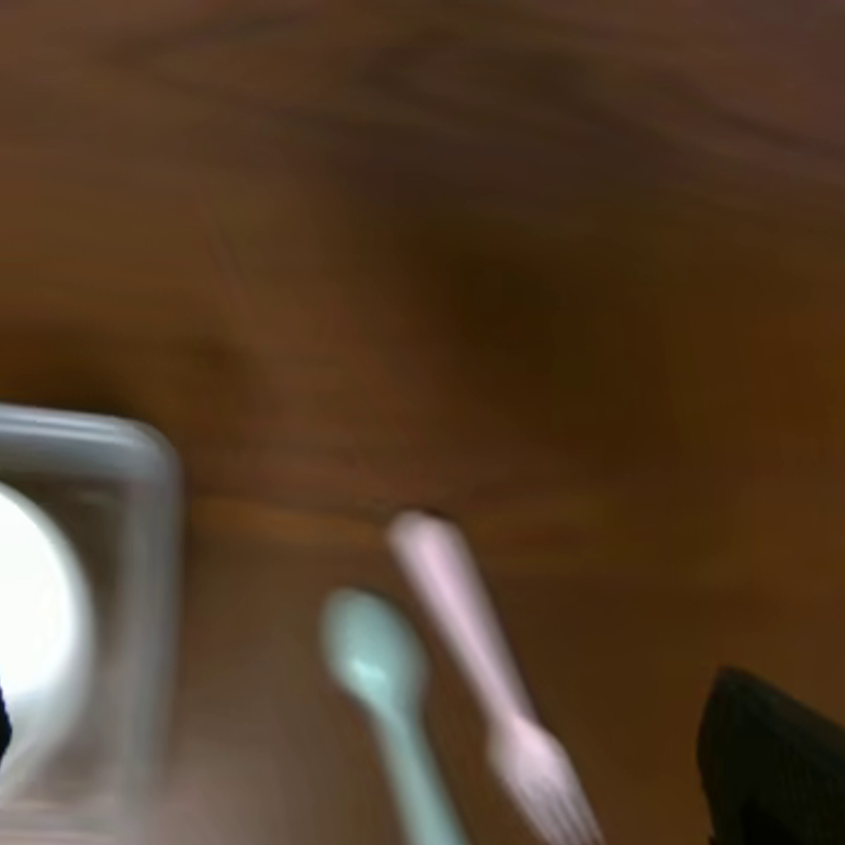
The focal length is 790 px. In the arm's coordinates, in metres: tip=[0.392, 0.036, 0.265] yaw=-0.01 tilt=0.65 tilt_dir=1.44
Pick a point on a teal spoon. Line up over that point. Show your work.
Teal spoon: pixel (377, 664)
Where the gripper would land: (285, 636)
Gap right in the picture ≈ 0.042 m
Gap up in the picture ≈ -0.012 m
Picture right, in the arm's axes = (cos(yaw), sin(yaw)) = (cos(-0.01), sin(-0.01)) = (1.000, -0.010)
Picture up, in the arm's axes = (-sin(yaw), cos(yaw)) = (0.010, 1.000)
Move = gap right × picture right + gap up × picture up = 0.042 × (1.000, -0.010) + (-0.012) × (0.010, 1.000) = (0.042, -0.012) m
Target = tip + move = (0.392, 0.036) + (0.042, -0.012) = (0.434, 0.024) m
Distance to move = √(0.042² + (-0.012)²) = 0.044 m
Lined up before moving (within 0.02 m)? 0.044 ≥ 0.02, so no
